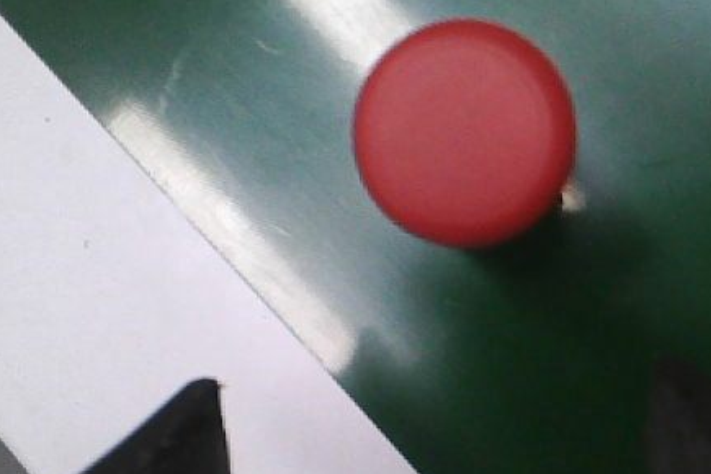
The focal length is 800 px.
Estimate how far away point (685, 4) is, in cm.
20.4
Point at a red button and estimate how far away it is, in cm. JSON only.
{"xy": [465, 125], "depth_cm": 11.8}
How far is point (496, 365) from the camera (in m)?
0.207
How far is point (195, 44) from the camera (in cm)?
22.3
